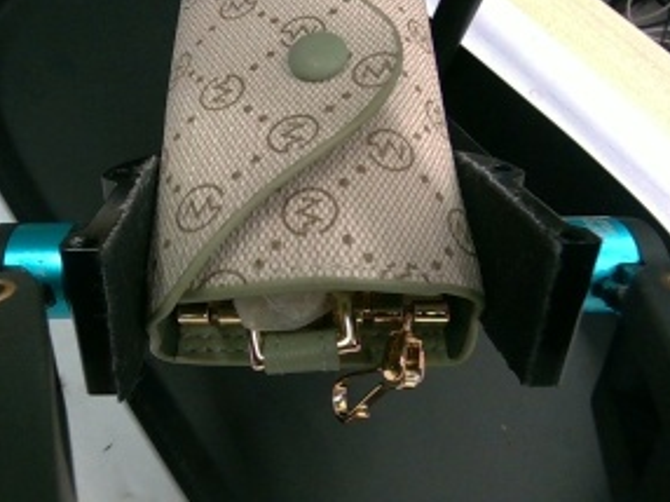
In the real world, how wide is the green snap button at (319, 52)? A rough figure will do. Say it as you would aloud. Answer: eleven millimetres
Using depth, how far is the beige patterned key pouch at (312, 249) from the green snap button at (319, 52)? A rough figure will do. Say it as you would aloud. Answer: thirty-eight millimetres
